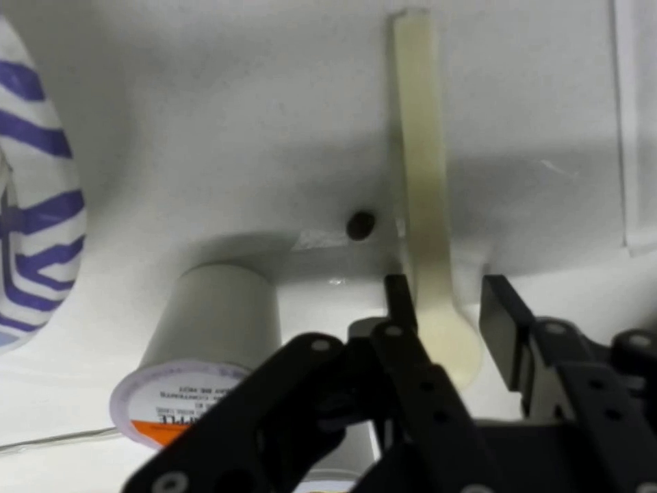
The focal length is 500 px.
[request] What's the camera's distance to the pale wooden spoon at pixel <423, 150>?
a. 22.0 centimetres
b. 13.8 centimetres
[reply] b
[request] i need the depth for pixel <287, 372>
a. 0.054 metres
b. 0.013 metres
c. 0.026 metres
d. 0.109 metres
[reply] d
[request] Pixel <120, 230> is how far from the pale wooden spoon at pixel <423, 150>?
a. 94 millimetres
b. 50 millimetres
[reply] a
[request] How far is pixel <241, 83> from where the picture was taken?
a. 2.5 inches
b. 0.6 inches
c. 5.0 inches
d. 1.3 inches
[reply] c
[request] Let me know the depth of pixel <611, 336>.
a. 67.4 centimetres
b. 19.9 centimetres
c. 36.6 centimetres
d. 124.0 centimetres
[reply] b
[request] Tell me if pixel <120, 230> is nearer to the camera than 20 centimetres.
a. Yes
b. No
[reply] a
